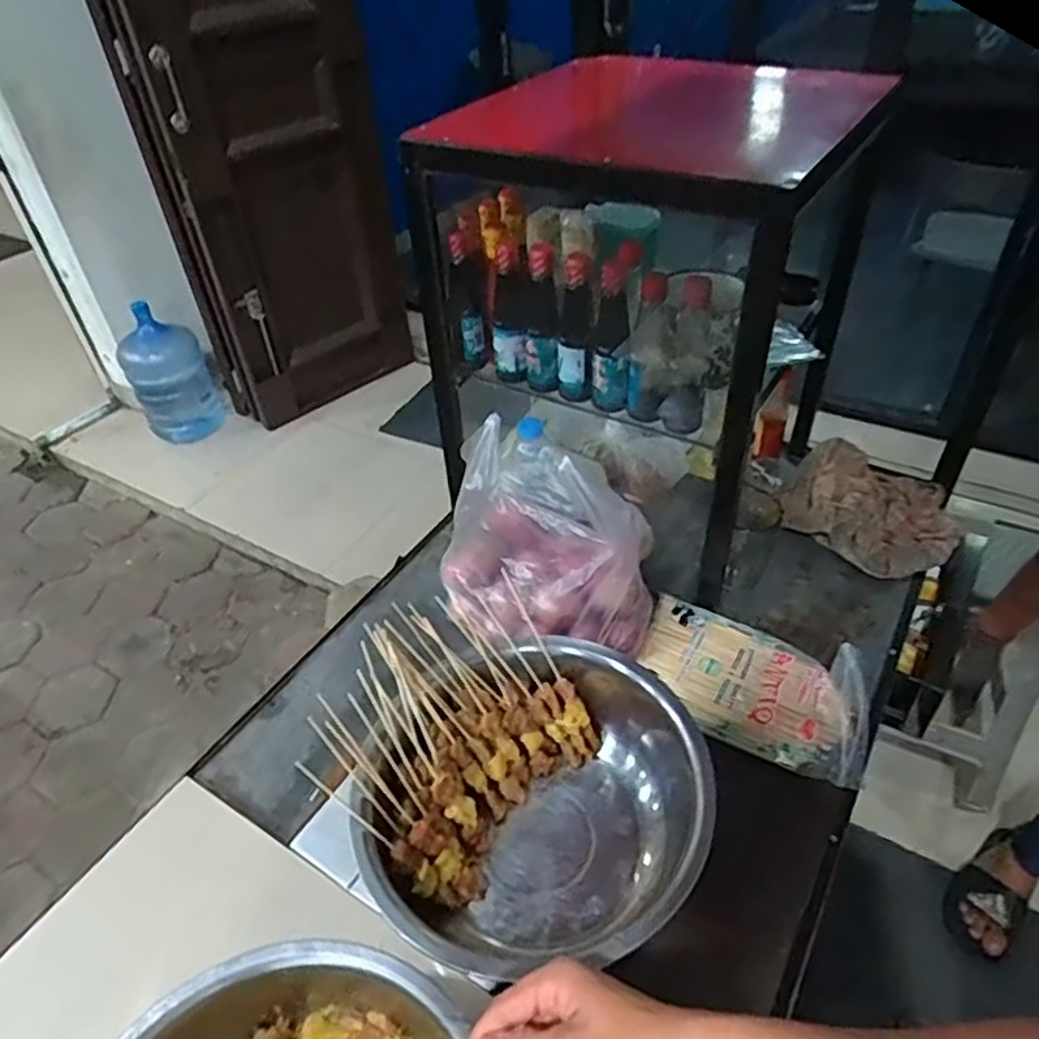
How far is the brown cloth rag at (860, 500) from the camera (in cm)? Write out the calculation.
Edge pixels: (792, 475), (951, 554)
Actual span ~ 24.4 cm
Span in the image = sqrt((951 - 792)**2 + (554 - 475)**2) = 178 px
Focal length ~ 730 px
Distance from the camera = focal length * actual span / span in the image = 730 * 24.4 / 178 = 100.1 cm
